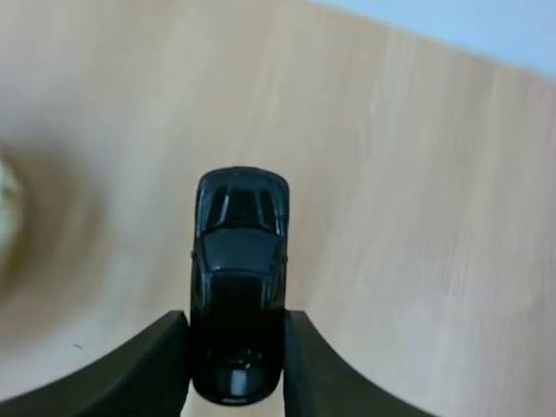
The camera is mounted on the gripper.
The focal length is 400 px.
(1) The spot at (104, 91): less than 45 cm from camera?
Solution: yes
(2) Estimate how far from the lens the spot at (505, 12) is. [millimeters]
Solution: approx. 247 mm
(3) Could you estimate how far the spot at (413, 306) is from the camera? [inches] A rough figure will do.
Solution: approx. 10 in
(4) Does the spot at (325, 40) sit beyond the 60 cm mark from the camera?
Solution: no
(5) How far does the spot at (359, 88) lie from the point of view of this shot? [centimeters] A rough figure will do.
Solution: approx. 27 cm
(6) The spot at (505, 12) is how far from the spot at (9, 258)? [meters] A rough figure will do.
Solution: approx. 0.34 m
